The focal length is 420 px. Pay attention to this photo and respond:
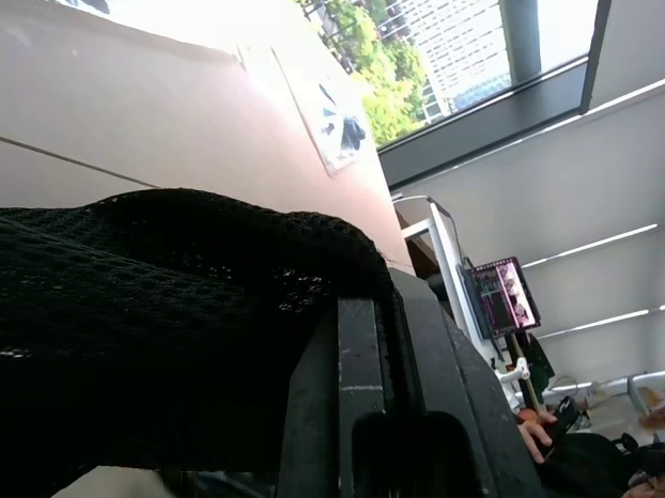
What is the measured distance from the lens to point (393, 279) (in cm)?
8.3

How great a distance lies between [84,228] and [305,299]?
2.62 inches

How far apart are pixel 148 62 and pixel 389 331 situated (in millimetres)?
260

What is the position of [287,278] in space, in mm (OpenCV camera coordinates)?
(-9, 6, 88)

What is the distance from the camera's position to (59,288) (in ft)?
0.255

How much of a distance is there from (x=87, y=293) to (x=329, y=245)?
0.046 meters

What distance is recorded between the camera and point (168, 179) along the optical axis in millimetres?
245

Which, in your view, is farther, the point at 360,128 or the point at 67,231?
the point at 360,128

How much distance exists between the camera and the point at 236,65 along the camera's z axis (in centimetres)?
37.3

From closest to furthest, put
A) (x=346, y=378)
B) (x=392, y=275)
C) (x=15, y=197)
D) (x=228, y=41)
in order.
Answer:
(x=346, y=378)
(x=392, y=275)
(x=15, y=197)
(x=228, y=41)

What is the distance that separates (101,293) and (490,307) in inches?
67.39

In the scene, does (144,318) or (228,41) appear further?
(228,41)

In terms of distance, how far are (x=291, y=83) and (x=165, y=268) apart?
435 mm

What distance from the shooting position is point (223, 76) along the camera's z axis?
346 millimetres

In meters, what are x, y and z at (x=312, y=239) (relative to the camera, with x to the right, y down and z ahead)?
(-0.004, -0.002, 0.084)

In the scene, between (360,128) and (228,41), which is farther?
(360,128)

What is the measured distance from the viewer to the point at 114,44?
9.40 inches

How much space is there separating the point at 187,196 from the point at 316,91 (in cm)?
48.9

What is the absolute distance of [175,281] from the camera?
0.088m

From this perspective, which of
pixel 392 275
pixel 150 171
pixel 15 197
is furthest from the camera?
pixel 150 171

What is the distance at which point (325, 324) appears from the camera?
0.238 ft

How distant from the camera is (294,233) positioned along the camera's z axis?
3.38 inches

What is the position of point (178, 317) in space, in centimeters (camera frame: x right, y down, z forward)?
(-2.9, 1.3, 7.9)
